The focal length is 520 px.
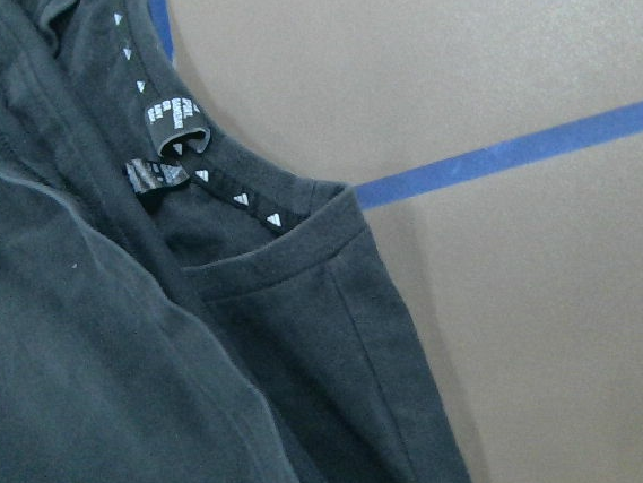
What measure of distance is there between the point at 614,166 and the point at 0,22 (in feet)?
0.917

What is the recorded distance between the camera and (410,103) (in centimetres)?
19.6

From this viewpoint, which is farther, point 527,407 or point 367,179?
point 367,179

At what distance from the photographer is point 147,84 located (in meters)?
0.231

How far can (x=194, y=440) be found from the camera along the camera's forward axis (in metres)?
0.186

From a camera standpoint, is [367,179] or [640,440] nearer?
[640,440]

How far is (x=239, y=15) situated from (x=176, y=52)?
0.109 feet

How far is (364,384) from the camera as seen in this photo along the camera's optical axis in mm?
175

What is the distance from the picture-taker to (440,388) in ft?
0.583

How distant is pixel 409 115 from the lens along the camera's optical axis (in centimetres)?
19.5

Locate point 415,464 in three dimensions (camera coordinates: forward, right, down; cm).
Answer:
(16.7, 3.0, 7.0)

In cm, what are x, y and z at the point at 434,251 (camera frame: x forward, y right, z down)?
(18.5, 4.0, 0.4)

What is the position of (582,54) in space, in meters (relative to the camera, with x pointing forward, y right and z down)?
(0.179, 0.089, -0.064)

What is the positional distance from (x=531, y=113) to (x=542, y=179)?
0.078ft

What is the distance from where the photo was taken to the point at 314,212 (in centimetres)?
19.0

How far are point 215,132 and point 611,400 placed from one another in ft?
0.551

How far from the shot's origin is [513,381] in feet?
0.561

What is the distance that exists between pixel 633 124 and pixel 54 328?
22.6cm

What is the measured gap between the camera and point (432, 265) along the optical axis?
0.604 ft

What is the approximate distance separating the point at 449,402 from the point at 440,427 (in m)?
0.011
